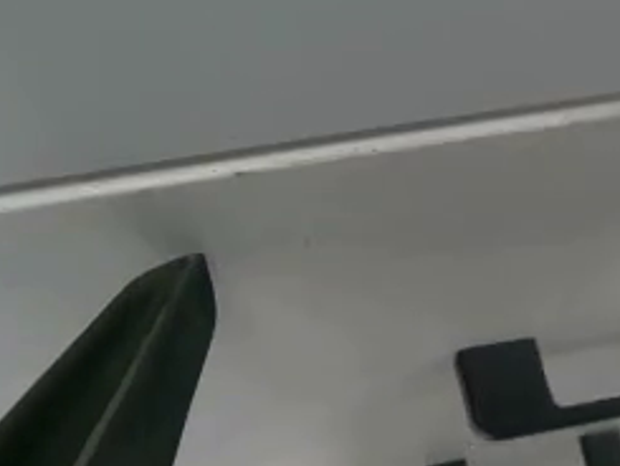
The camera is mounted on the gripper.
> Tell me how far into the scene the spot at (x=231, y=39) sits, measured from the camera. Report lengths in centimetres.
11.0 centimetres
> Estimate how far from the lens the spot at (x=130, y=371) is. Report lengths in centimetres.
10.5 centimetres
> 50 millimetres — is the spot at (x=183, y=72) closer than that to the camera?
no
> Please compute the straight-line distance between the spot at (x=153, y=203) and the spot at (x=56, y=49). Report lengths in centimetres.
3.3 centimetres
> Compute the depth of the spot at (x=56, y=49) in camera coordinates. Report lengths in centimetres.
11.0 centimetres
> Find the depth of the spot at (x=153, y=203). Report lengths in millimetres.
137 millimetres
